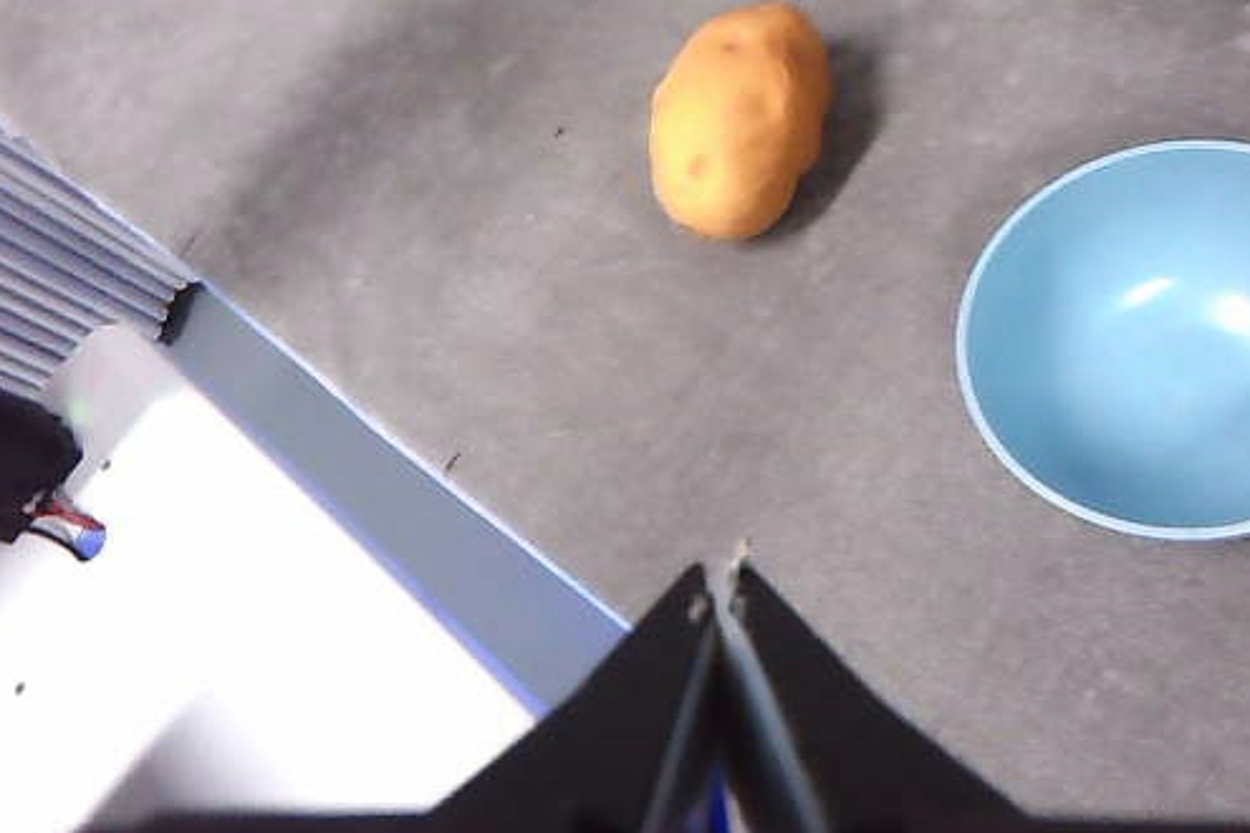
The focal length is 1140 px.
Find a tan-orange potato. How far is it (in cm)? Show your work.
Position in the image: (738, 117)
Edge pixels: (739, 8), (739, 238)
Size in the image = 238 - 8 = 230 px
Real size ~ 8.8 cm
Distance = focal length * real size / size in the image = 1140 * 8.8 / 230 = 43.6 cm
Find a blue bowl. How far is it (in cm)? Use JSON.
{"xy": [1193, 331], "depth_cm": 37.1}
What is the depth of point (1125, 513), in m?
0.326
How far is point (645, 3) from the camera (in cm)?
53.4
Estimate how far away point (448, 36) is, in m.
0.578
